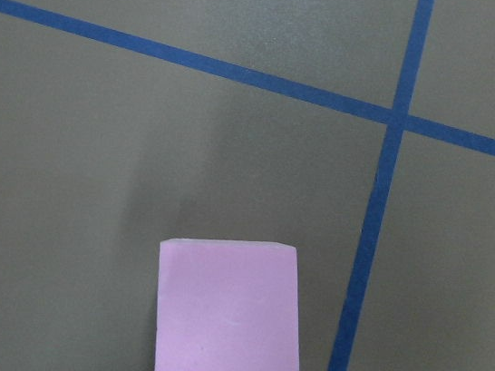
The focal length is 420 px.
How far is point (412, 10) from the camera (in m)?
0.233
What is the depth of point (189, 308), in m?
0.151
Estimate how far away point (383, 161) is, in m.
0.222
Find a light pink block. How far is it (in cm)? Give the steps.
Location: (228, 293)
Opposite edges: (158, 305), (296, 305)
Span in the image = 296 - 158 = 138 px
Real span ≈ 5.0 cm
Distance = focal length × real span / span in the image = 420 × 5.0 / 138 = 15.2 cm
